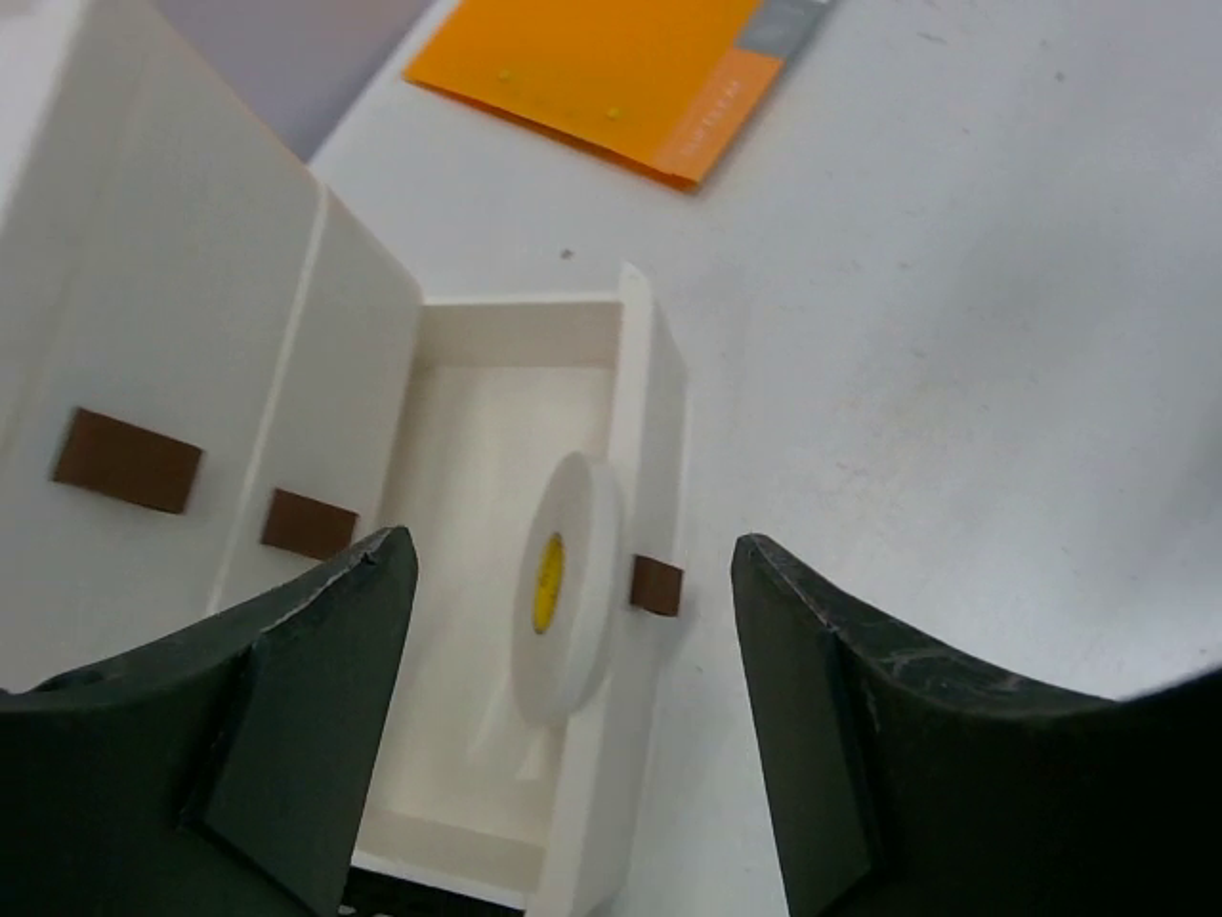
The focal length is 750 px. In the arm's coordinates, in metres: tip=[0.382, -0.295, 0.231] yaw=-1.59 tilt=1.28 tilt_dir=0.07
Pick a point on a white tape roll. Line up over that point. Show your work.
White tape roll: at (568, 583)
Going straight down, the gripper lands at: (721, 670)
Gap right in the picture ≈ -0.045 m
Gap up in the picture ≈ 0.024 m
Picture right, in the arm's axes = (cos(yaw), sin(yaw)) = (cos(-1.59), sin(-1.59)) = (-0.019, -1.000)
Picture up, in the arm's axes = (-sin(yaw), cos(yaw)) = (1.000, -0.019)
Move = gap right * picture right + gap up * picture up = -0.045 * (-0.019, -1.000) + 0.024 * (1.000, -0.019) = (0.025, 0.045) m
Target = tip + move = (0.382, -0.295) + (0.025, 0.045) = (0.407, -0.250) m
Length of the move = sqrt(0.025^2 + 0.045^2) = 0.051 m
Lined up before moving (within 0.02 m)? 0.051 >= 0.02, so no
